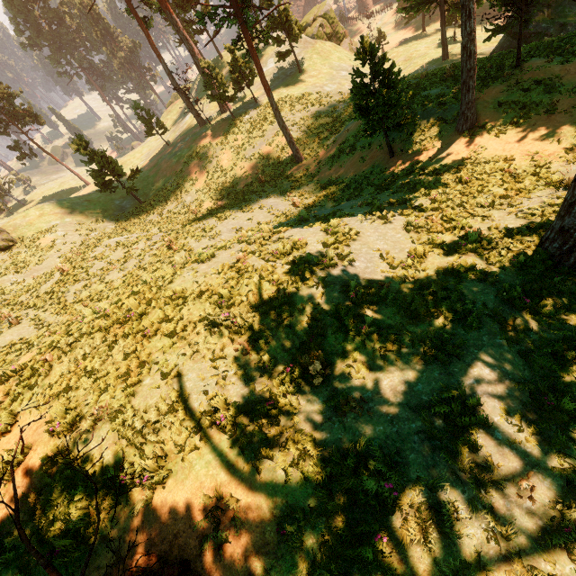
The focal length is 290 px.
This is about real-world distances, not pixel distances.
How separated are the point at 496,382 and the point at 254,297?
550cm

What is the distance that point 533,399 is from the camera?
522 centimetres

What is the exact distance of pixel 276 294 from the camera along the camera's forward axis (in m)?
7.47

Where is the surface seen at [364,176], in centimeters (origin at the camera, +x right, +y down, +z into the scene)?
(489, -714, 1850)

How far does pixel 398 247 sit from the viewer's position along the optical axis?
30.2 ft

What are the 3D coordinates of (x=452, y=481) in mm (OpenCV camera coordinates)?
(2404, 2825, 4215)

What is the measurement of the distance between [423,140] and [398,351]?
49.5 feet

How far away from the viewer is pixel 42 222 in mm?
31266

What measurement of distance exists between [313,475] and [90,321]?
9188 mm

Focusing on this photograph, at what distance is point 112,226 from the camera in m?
32.1

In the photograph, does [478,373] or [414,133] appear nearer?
[478,373]

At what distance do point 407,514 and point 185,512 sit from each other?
3.45 m

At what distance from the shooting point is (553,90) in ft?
44.7

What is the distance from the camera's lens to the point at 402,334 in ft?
21.2

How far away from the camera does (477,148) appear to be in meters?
13.6

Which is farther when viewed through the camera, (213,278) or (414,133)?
(414,133)

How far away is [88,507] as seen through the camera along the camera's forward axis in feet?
16.9

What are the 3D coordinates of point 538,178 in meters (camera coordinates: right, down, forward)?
(9.47, -4.13, 10.88)

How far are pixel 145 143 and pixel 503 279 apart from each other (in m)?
66.2

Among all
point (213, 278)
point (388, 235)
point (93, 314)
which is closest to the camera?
point (213, 278)

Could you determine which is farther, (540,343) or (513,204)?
(513,204)

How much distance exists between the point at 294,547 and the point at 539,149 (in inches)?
635

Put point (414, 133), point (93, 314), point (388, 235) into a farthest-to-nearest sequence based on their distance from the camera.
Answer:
point (414, 133)
point (93, 314)
point (388, 235)
